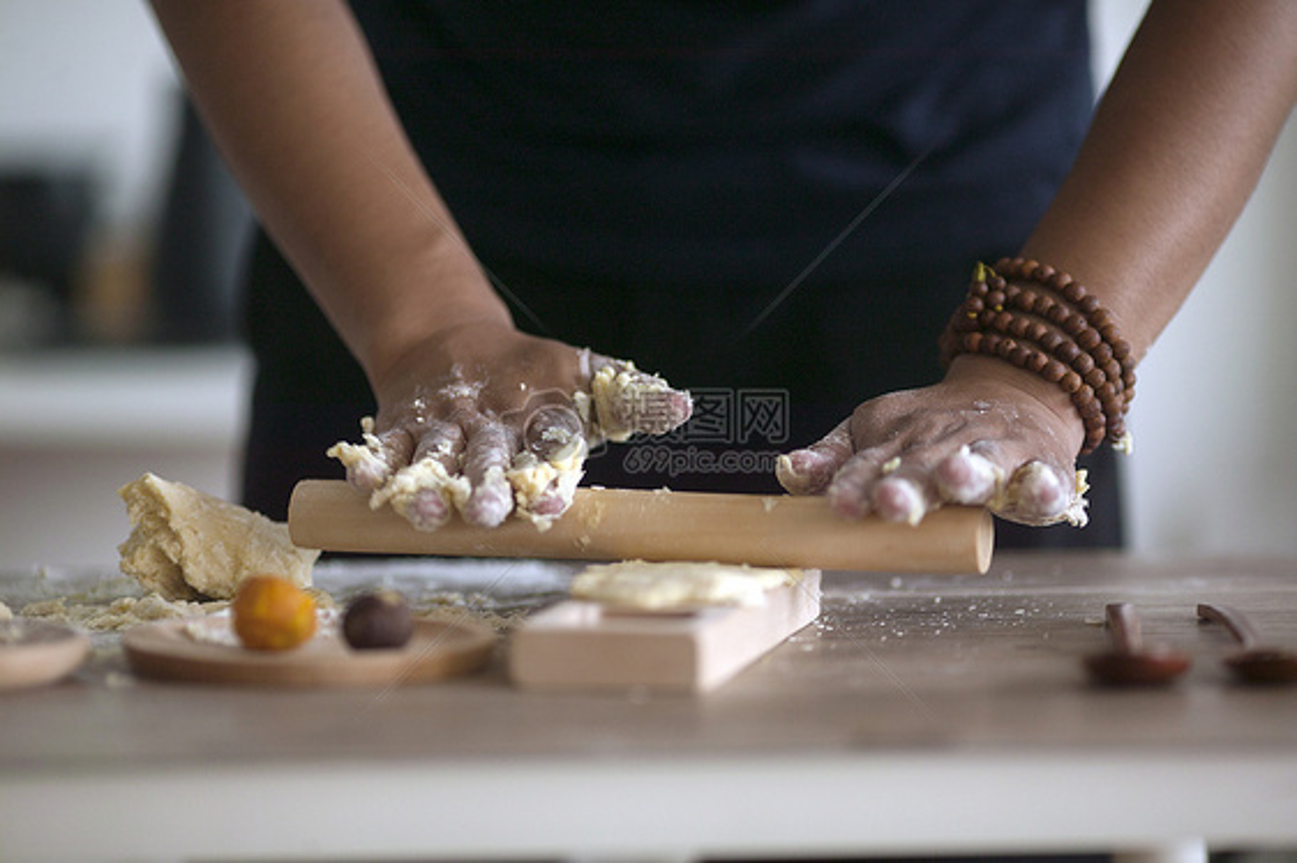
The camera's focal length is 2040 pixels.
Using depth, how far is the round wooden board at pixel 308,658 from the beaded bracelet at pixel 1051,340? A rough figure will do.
348 mm
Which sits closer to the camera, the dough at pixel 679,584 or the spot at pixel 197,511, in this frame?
the dough at pixel 679,584
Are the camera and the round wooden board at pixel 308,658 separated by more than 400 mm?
yes
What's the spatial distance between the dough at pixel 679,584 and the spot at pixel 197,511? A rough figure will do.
263 mm
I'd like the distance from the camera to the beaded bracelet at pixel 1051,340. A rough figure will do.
861 mm
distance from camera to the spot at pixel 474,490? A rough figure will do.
818 mm
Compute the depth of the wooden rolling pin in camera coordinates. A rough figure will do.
834 mm
